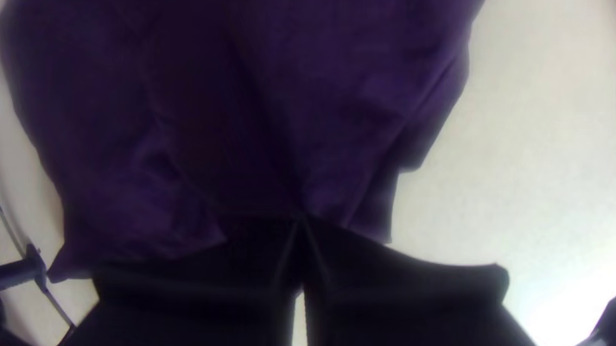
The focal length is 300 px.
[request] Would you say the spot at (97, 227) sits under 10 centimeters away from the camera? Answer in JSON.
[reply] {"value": false}
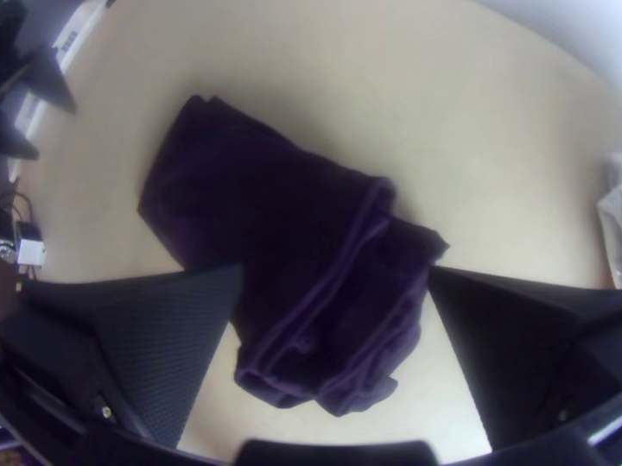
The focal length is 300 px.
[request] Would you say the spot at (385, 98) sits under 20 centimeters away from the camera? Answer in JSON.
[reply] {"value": false}
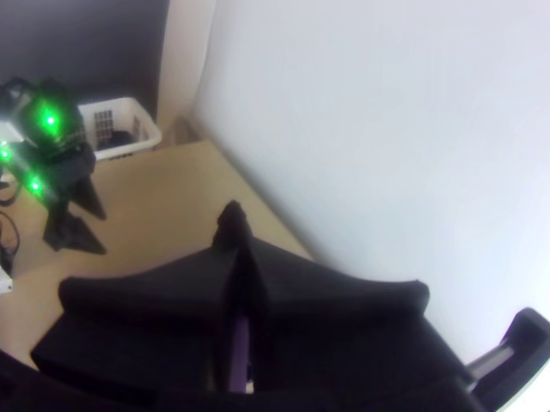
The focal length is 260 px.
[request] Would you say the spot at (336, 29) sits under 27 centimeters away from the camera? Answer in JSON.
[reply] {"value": false}
